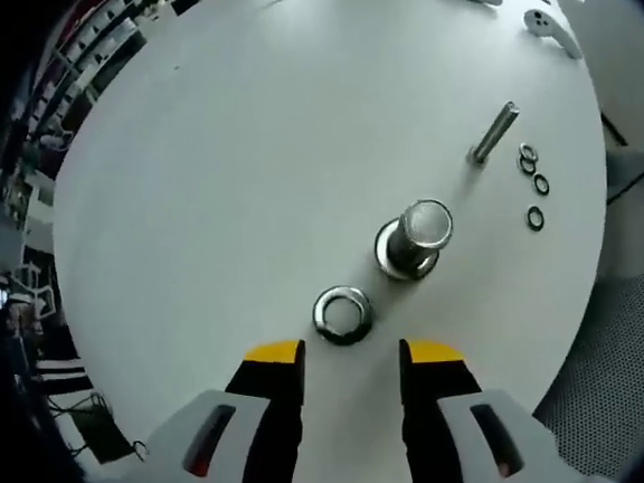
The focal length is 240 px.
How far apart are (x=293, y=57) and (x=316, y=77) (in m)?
0.055

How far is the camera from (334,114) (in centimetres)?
16.8

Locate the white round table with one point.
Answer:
(233,153)

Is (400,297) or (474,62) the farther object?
(474,62)

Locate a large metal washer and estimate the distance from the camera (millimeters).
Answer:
(341, 314), 138 millimeters

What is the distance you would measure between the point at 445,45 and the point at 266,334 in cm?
32.8

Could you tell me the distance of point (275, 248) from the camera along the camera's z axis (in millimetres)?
154

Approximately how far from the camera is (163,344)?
159 mm

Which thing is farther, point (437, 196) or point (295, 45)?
point (295, 45)

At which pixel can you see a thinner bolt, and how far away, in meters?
(494,132), 0.102 meters

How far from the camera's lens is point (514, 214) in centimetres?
12.6

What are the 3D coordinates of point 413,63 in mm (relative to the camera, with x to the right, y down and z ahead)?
(82, -173, 168)

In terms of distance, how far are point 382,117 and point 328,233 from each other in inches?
3.89

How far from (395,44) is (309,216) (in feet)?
0.695

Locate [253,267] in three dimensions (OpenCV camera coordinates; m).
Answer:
(-0.047, 0.018, 0.155)

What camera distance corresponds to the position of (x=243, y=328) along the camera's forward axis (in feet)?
0.485

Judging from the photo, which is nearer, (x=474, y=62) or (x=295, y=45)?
(x=474, y=62)

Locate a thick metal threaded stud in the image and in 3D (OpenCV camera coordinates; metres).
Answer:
(414, 237), at (0.030, -0.001, 0.074)

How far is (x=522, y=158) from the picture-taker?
0.130m

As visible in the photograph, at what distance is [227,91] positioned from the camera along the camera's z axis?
20.4 centimetres

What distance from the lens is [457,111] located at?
0.149 meters
